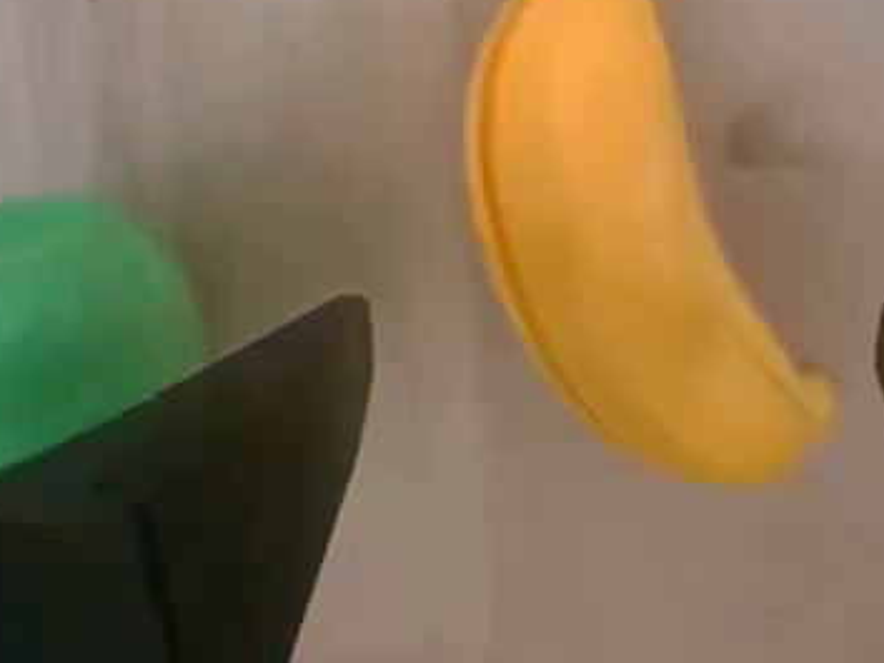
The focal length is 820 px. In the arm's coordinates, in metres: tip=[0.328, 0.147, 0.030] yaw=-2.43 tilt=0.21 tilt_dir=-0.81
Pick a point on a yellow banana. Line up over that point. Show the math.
Yellow banana: pixel (614, 213)
Going straight down, the gripper lands at: (631, 325)
Error right in the picture ~ -0.003 m
Error up in the picture ~ 0.016 m
Picture right, in the arm's axes = (cos(yaw), sin(yaw)) = (cos(-2.43), sin(-2.43)) = (-0.757, -0.653)
Picture up, in the arm's axes = (-sin(yaw), cos(yaw)) = (0.653, -0.757)
Move = error right * picture right + error up * picture up = -0.003 * (-0.757, -0.653) + 0.016 * (0.653, -0.757) = (0.013, -0.010) m
New position = tip + move = (0.328, 0.147) + (0.013, -0.010) = (0.341, 0.137) m
Distance to move = sqrt(0.013**2 + (-0.010)**2) = 0.016 m
Lined up before the move (within 0.02 m)? 0.016 < 0.02, so yes
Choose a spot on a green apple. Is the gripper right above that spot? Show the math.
Green apple: pixel (1, 339)
Going straight down, the gripper lands at: (631, 325)
Error right in the picture ~ -0.085 m
Error up in the picture ~ 0.001 m
Picture right, in the arm's axes = (cos(yaw), sin(yaw)) = (cos(-2.43), sin(-2.43)) = (-0.757, -0.653)
Picture up, in the arm's axes = (-sin(yaw), cos(yaw)) = (0.653, -0.757)
Move = error right * picture right + error up * picture up = -0.085 * (-0.757, -0.653) + 0.001 * (0.653, -0.757) = (0.065, 0.055) m
New position = tip + move = (0.328, 0.147) + (0.065, 0.055) = (0.393, 0.202) m
Distance to move = sqrt(0.065**2 + 0.055**2) = 0.085 m
Lined up (within 0.02 m)? 0.085 >= 0.02, so no
